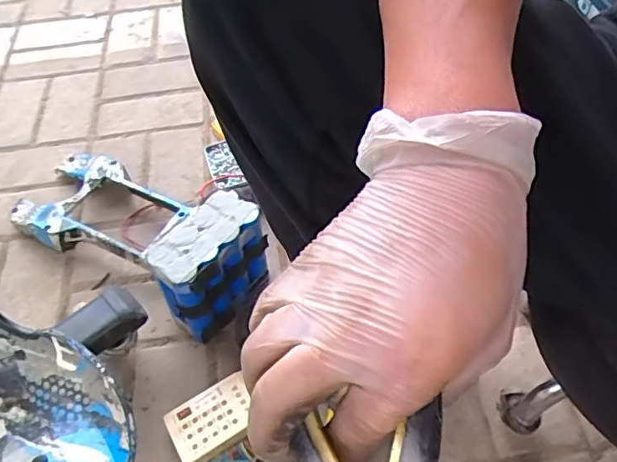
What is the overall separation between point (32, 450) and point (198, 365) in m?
0.231

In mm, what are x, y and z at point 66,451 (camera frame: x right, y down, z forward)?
(-198, 181, 443)

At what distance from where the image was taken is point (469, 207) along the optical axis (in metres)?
0.198

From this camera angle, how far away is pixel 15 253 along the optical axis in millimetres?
757

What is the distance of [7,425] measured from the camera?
469 mm

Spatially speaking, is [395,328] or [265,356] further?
[265,356]

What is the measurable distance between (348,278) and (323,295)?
0.012 m

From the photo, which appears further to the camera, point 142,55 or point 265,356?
point 142,55

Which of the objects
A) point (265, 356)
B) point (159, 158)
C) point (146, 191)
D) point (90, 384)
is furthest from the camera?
point (159, 158)

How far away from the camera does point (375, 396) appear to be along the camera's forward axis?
0.191 meters

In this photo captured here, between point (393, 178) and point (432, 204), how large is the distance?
2.2cm

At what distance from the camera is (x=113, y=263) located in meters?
0.745

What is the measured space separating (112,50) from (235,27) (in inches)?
30.51

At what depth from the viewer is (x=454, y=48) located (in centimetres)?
22.8

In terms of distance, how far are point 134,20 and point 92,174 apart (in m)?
0.440

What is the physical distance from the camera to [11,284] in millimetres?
730

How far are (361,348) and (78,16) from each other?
1097 mm

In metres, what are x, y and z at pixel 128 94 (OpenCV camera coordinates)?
(-0.314, -0.239, 0.951)

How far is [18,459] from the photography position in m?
0.442

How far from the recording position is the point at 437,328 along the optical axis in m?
0.184

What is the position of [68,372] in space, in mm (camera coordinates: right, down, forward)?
(-217, 128, 489)

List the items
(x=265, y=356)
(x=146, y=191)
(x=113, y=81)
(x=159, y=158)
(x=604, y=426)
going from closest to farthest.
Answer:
1. (x=265, y=356)
2. (x=604, y=426)
3. (x=146, y=191)
4. (x=159, y=158)
5. (x=113, y=81)

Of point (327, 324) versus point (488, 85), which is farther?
point (488, 85)
